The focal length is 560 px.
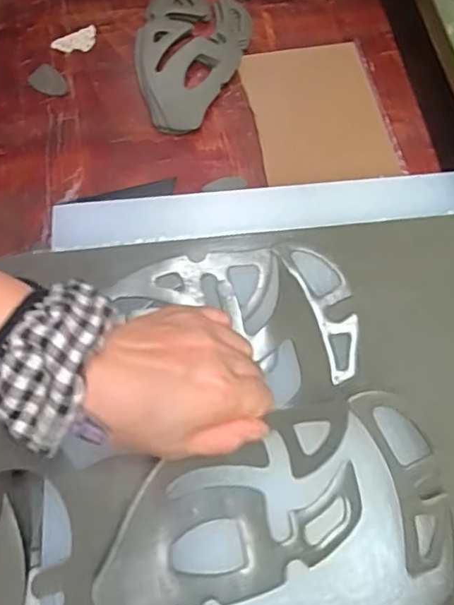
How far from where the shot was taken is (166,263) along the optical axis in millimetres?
411

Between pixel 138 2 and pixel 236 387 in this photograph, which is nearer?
pixel 236 387

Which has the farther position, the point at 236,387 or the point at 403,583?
the point at 403,583

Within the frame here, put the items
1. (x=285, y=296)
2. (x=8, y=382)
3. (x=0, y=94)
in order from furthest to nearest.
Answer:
1. (x=0, y=94)
2. (x=285, y=296)
3. (x=8, y=382)

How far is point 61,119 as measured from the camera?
482 mm

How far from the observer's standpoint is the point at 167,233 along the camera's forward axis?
0.417 metres

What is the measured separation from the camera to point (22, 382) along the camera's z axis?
31.3 centimetres

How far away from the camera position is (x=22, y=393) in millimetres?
316

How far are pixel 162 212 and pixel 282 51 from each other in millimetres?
217

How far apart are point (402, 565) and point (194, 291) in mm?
196

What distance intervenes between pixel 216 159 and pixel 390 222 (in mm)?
156

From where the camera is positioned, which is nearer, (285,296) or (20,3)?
(285,296)

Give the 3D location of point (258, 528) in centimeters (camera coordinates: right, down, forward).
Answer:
(1.6, 12.2, 37.5)

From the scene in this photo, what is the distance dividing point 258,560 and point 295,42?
1.365 ft

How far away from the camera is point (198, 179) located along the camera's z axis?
1.555 feet

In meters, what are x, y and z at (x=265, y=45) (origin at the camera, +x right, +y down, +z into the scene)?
(0.038, -0.248, 0.508)

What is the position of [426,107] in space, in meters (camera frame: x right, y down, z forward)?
(0.182, -0.177, 0.496)

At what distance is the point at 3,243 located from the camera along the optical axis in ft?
1.513

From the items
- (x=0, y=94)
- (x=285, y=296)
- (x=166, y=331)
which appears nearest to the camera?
(x=166, y=331)

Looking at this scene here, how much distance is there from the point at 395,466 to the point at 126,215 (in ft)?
0.770

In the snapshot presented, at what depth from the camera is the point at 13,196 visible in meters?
0.470

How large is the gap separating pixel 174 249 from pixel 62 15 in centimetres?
29.2

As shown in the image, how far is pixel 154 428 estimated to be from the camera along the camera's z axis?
12.71 inches
